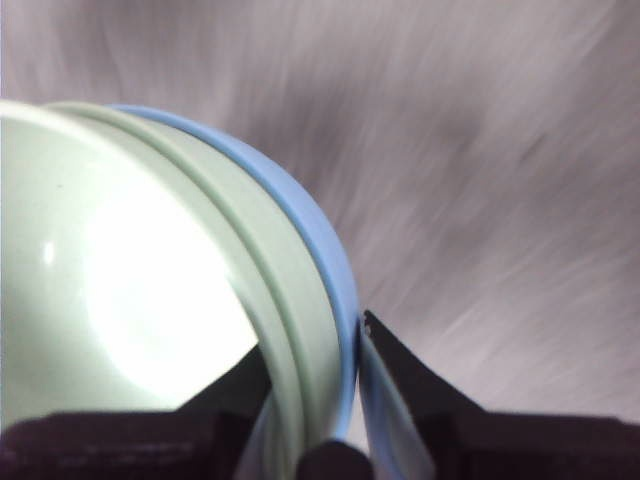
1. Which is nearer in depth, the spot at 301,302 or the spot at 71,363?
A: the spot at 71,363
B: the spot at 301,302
B
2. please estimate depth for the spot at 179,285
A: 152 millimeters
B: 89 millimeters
A
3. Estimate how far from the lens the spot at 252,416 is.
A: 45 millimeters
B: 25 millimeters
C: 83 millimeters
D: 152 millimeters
C
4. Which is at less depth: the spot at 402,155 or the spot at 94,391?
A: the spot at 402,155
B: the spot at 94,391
B
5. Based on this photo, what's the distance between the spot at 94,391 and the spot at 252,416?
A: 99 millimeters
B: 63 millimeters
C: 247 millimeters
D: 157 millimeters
A
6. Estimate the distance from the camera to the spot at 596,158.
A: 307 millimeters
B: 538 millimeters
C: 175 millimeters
C
